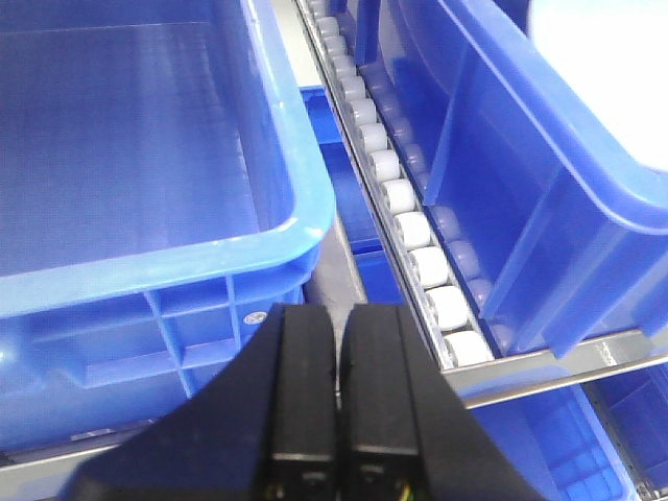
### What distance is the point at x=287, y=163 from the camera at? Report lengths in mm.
About 201 millimeters

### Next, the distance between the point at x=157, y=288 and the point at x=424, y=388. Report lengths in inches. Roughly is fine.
About 4 inches

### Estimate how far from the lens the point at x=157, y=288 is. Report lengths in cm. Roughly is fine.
About 17 centimeters

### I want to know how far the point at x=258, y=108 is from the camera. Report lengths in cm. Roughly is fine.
About 27 centimeters

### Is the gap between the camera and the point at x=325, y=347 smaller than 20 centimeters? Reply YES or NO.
YES

